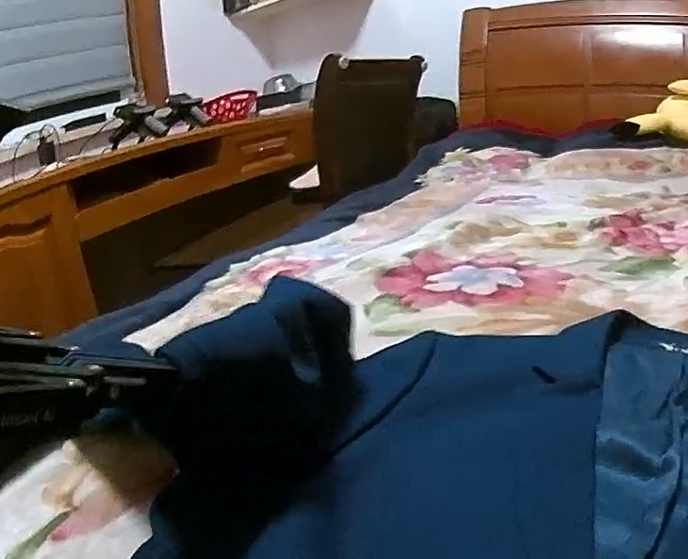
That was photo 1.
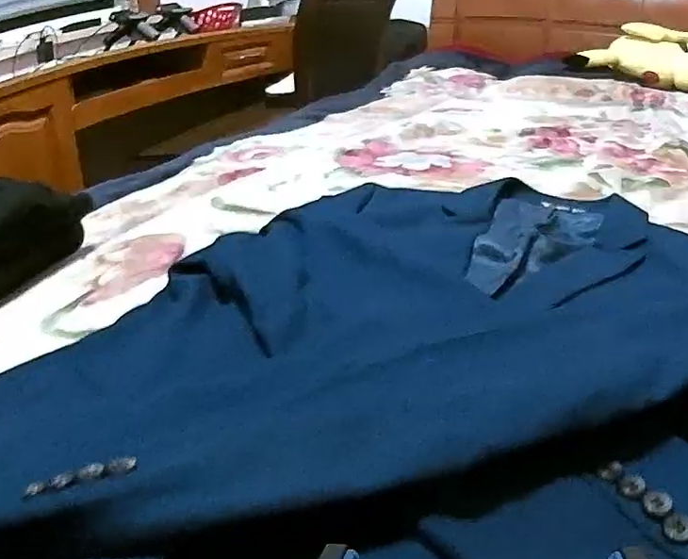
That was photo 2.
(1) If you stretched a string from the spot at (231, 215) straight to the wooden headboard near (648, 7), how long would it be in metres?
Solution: 1.53m
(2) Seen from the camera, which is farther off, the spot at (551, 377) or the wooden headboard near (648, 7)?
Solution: the wooden headboard near (648, 7)
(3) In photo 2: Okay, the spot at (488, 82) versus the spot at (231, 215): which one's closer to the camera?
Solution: the spot at (231, 215)
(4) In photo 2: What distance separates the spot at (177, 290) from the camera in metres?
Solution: 0.45m
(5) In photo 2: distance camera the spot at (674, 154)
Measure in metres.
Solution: 0.88m
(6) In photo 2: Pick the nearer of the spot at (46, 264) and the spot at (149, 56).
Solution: the spot at (46, 264)
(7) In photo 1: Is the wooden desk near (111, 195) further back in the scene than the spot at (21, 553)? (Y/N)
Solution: Y
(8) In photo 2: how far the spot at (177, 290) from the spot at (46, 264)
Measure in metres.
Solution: 0.27m
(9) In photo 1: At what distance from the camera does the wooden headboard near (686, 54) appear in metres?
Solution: 1.38m
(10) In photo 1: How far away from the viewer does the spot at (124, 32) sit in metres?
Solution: 1.78m
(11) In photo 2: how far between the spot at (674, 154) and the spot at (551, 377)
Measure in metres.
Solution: 0.83m
